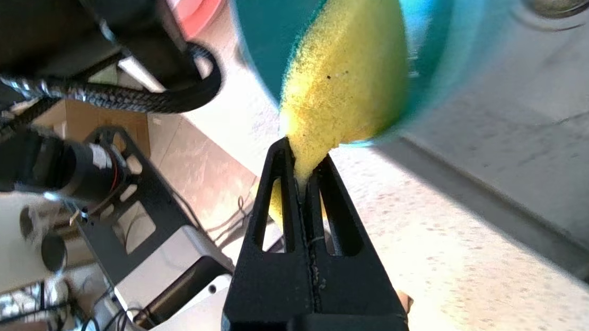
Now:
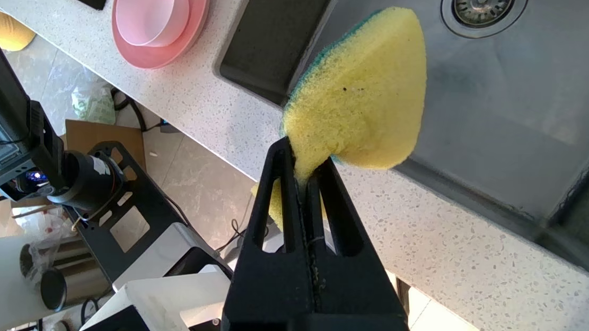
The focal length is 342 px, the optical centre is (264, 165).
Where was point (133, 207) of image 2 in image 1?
[137, 203]
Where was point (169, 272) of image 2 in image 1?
[176, 281]
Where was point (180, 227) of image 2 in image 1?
[189, 231]
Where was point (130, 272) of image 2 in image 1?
[134, 278]
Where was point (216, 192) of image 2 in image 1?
[221, 165]
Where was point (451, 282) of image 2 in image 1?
out of view
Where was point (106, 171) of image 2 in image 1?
[107, 163]
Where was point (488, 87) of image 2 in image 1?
[555, 94]
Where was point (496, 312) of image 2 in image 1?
out of view
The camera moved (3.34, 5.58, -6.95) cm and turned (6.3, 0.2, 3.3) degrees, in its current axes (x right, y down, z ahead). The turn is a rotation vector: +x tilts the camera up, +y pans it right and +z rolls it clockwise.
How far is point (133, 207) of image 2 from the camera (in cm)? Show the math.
Match in image 1: (137, 203)
Lens distortion: small
With the camera's turn undone = (137, 203) rotated by (-6.3, -0.2, -3.3) degrees = (137, 249)
Shift in y = 249 - 207 = 42 px
Pixels from centre = 249 - 165 = 84 px
Depth = (focal length * move down - pixels from centre * move ahead) / shift = (342 * 5.58 - 84 * (-6.95)) / 42 = (1908.36 - (-583.8)) / 42 = 2492.16 / 42 = 59.3 cm
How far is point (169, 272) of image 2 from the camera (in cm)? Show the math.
Match in image 1: (176, 281)
Lens distortion: small
With the camera's turn undone = (176, 281) rotated by (-6.3, -0.2, -3.3) degrees = (179, 330)
Shift in y = 330 - 272 = 58 px
Pixels from centre = 330 - 165 = 165 px
Depth = (focal length * move down - pixels from centre * move ahead) / shift = (342 * 5.58 - 165 * (-6.95)) / 58 = (1908.36 - (-1146.75)) / 58 = 3055.11 / 58 = 52.7 cm
